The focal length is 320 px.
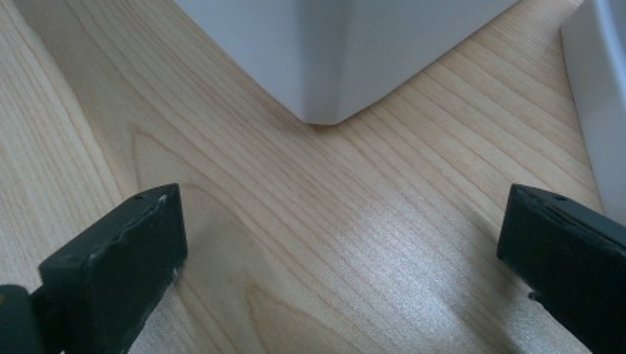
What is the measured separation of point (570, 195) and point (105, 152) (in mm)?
159

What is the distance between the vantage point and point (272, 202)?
4.10 inches

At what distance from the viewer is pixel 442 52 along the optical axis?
12.2 cm

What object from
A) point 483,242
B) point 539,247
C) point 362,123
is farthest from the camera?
point 362,123

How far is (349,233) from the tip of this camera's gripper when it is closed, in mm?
17

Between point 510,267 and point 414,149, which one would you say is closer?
point 510,267

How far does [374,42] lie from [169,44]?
0.096 metres

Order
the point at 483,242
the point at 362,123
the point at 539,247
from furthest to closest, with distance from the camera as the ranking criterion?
the point at 362,123
the point at 483,242
the point at 539,247

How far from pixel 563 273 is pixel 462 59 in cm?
9.6

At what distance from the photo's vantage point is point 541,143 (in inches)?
4.46

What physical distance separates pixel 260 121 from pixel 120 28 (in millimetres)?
84

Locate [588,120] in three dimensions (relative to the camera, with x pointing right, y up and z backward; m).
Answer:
(0.098, 0.020, -0.113)

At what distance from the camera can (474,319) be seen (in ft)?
0.290

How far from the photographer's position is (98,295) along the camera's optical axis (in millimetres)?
54

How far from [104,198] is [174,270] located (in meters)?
0.044

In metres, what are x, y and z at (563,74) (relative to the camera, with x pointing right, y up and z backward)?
(0.100, 0.041, -0.127)

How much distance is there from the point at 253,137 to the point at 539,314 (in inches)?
4.06

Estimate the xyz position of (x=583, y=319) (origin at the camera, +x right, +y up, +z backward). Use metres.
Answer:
(0.053, -0.028, -0.062)

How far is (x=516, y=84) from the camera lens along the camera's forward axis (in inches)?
4.94

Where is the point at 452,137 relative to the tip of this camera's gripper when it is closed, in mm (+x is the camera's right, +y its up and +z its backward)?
(41, 20, -2)

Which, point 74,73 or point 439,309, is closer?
point 439,309

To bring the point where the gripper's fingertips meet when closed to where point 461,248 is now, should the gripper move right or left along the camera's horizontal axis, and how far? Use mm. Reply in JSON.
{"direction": "right", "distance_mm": 36}

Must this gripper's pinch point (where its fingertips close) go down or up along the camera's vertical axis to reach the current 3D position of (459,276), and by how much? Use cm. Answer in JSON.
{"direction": "down", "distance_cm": 2.3}

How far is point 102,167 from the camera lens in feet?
0.364

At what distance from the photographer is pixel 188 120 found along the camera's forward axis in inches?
4.69

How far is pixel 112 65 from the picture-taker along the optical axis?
5.19 inches
